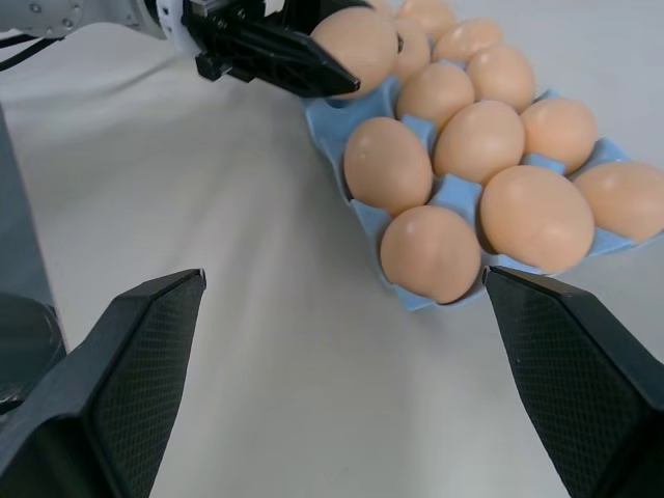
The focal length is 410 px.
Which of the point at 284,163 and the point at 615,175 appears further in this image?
the point at 284,163

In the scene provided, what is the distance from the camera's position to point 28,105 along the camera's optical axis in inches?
11.66

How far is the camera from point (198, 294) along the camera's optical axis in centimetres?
9.7

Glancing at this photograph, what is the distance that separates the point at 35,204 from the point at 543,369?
0.863 ft

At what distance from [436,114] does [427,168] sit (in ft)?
0.139

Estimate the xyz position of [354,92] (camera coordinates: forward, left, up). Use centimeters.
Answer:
(19.9, -1.4, 7.6)

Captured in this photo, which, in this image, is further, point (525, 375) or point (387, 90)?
point (387, 90)

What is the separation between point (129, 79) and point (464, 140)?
0.862 feet

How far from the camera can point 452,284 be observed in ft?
0.513

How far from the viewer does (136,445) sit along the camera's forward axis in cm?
6.4

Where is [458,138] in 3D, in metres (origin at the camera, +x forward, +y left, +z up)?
(0.196, -0.063, 0.052)

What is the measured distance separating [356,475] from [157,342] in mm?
105

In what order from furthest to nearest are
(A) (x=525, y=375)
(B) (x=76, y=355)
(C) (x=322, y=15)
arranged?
(C) (x=322, y=15) > (A) (x=525, y=375) > (B) (x=76, y=355)

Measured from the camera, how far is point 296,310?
0.614 feet

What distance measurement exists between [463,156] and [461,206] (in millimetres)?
30

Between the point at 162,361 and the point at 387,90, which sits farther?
the point at 387,90

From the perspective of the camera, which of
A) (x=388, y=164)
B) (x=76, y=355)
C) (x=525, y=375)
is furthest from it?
(x=388, y=164)

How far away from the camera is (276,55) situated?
7.22 inches

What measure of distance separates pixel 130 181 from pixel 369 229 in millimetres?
155

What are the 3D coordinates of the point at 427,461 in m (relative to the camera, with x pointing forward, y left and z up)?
(0.146, -0.036, -0.077)

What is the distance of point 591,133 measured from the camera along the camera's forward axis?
198 millimetres

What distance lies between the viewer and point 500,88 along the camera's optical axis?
225mm

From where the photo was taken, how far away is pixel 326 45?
0.637 feet
